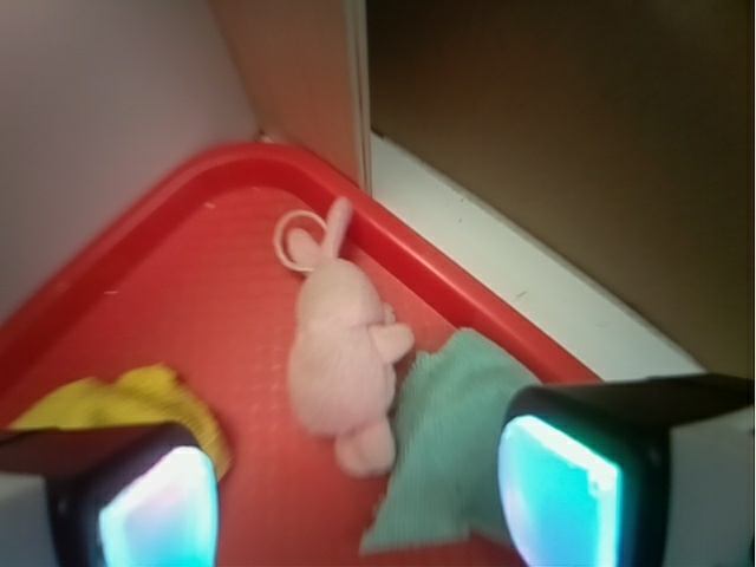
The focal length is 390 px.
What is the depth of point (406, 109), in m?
0.180
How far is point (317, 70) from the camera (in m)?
0.141
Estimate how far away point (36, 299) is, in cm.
17.3
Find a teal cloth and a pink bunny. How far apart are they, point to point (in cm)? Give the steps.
Teal cloth: pixel (455, 444), depth ~ 14.1 cm
Pink bunny: pixel (343, 347), depth ~ 13.8 cm
Difference in the image plane ~ 5.4 cm
Depth difference = 14.1 - 13.8 = 0.3 cm
Distance = sqrt(difference in the image plane**2 + depth difference**2) = sqrt(5.4**2 + 0.3**2) = 5.4 cm
